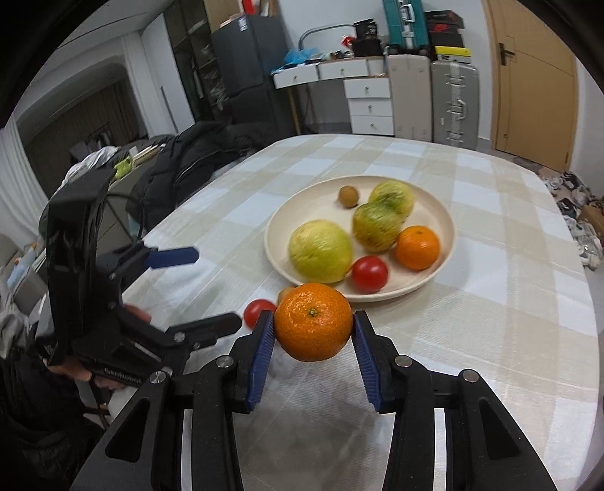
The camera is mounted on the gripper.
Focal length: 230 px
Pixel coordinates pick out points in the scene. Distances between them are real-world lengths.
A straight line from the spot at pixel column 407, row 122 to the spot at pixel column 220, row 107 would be 2.40 meters long.
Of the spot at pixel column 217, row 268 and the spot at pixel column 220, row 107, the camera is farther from the spot at pixel column 220, row 107.
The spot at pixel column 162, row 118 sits 2.48 meters from the camera.
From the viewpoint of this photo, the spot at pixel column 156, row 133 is 2.55 meters away.
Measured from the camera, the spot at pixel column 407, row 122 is 2.11 meters away.
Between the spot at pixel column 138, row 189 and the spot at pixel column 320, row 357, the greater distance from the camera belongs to the spot at pixel column 138, row 189.
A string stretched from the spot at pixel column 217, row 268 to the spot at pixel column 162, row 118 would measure 3.83 meters.
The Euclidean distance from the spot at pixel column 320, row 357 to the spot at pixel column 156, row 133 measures 3.98 meters.
